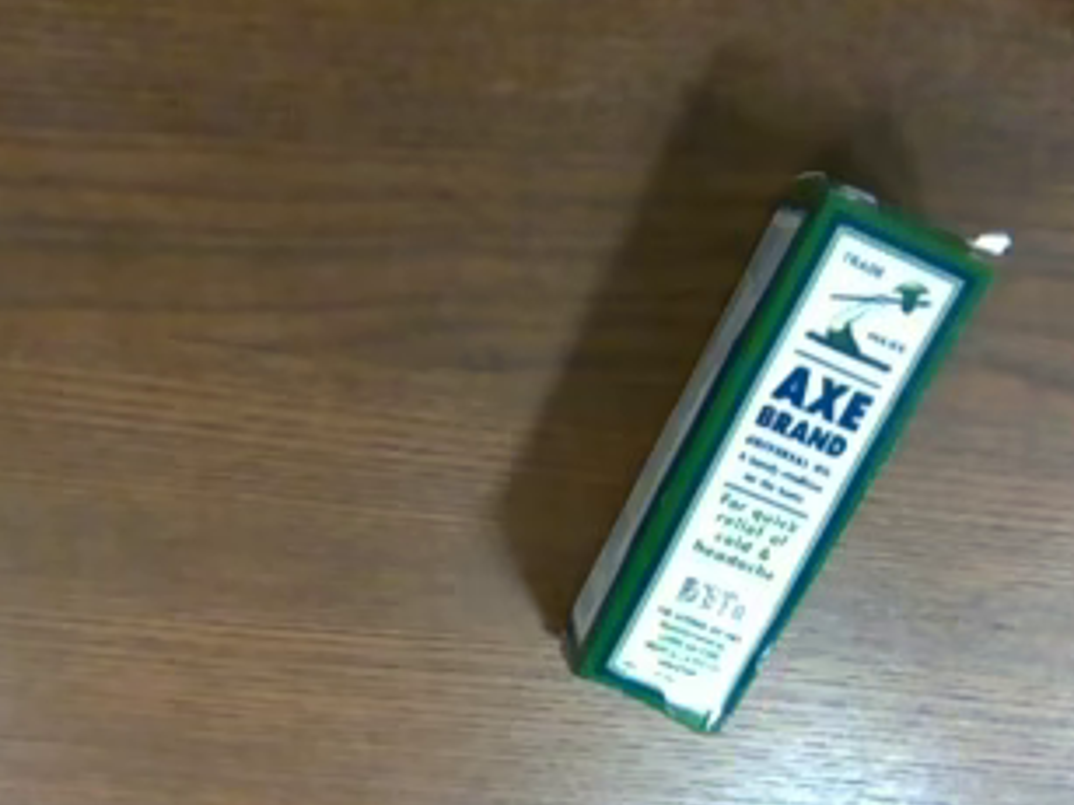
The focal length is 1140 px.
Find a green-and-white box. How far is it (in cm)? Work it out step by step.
Location: (862, 281)
Endpoints: (648, 700), (898, 214)
Span in pixels = sqrt((898 - 648)^2 + (700 - 214)^2) = 547 px
Actual span: about 9.0 cm
Distance = focal length * actual span / span in pixels = 1140 * 9.0 / 547 = 18.8 cm
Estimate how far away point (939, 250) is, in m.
0.18
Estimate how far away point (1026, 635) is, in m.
0.23
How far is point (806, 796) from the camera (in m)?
0.25
